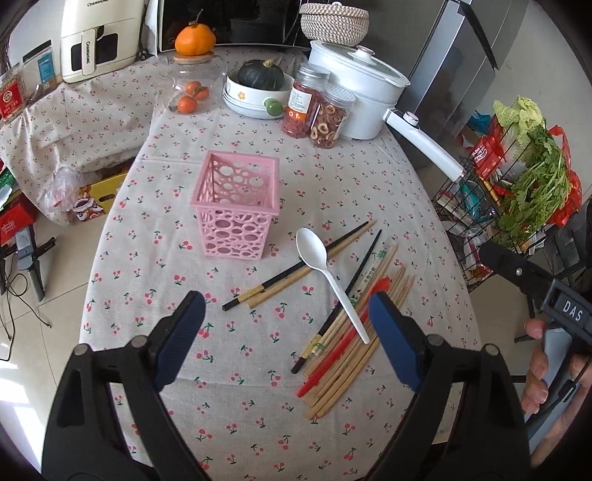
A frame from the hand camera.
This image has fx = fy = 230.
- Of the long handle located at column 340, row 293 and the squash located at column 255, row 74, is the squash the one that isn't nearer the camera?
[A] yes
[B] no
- A
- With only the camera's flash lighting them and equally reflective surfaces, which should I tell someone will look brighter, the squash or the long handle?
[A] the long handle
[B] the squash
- A
